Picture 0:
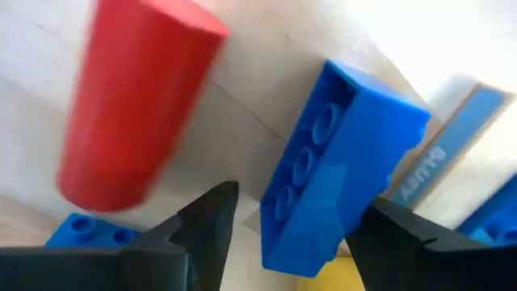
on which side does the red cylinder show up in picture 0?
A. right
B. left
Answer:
B
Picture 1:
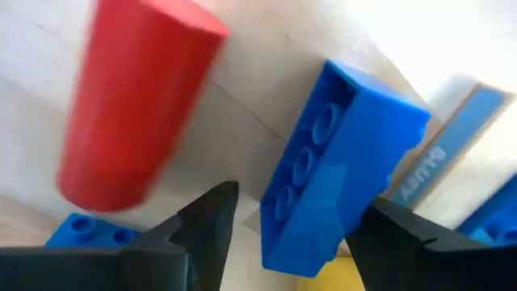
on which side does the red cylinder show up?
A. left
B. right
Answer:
A
